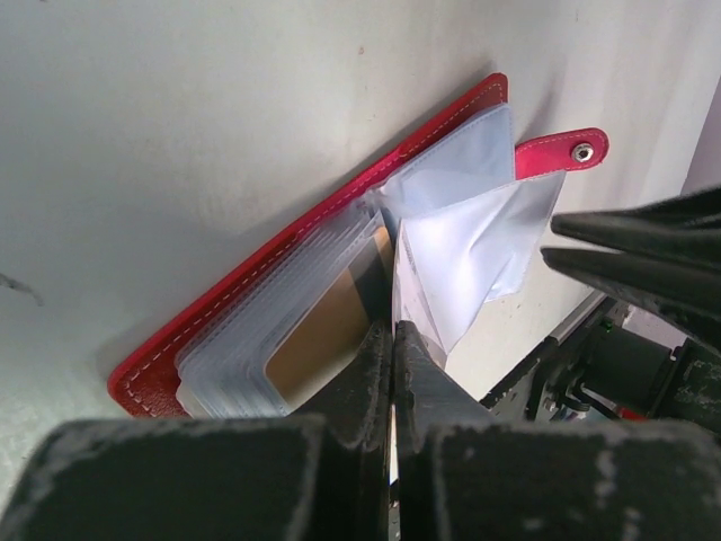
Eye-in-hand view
closer to camera: the point at column 692, row 274 or the point at column 255, row 103?
A: the point at column 255, row 103 B: the point at column 692, row 274
A

what depth is the point at column 441, row 389 at
A: 7.6in B: 1.6in C: 3.5in
C

How much distance lies between the point at column 445, row 340 and the point at column 441, row 389, point to point?
A: 4.2in B: 6.3in
A

The point at column 56, row 362 and the point at column 503, row 100: which is further from the camera?
A: the point at column 503, row 100 B: the point at column 56, row 362
A

